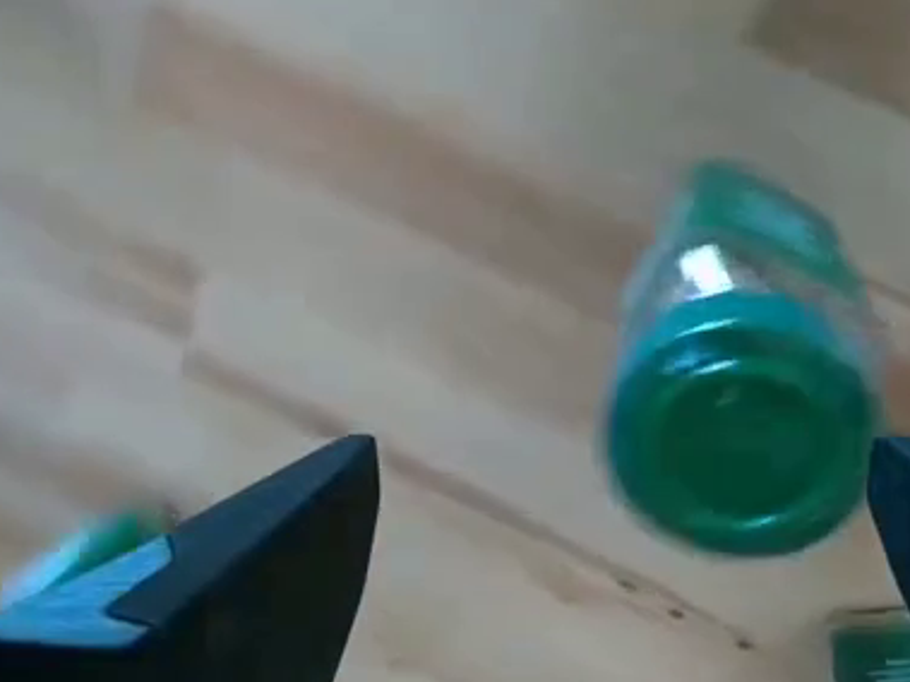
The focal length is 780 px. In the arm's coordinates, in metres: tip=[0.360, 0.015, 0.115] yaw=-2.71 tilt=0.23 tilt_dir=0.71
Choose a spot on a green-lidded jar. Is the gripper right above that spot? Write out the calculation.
Green-lidded jar: pixel (738, 433)
Spot straight below the gripper: (644, 410)
Gap right in the picture ~ 0.014 m
Gap up in the picture ~ -0.002 m
Picture right, in the arm's axes = (cos(yaw), sin(yaw)) = (cos(-2.71), sin(-2.71)) = (-0.908, -0.418)
Picture up, in the arm's axes = (-sin(yaw), cos(yaw)) = (0.418, -0.908)
Move = gap right * picture right + gap up * picture up = 0.014 * (-0.908, -0.418) + (-0.002) * (0.418, -0.908) = (-0.014, -0.004) m
Target = tip + move = (0.360, 0.015) + (-0.014, -0.004) = (0.346, 0.011) m
Distance to move = sqrt((-0.014)**2 + (-0.004)**2) = 0.015 m
Lined up (within 0.02 m)? 0.015 < 0.02, so yes
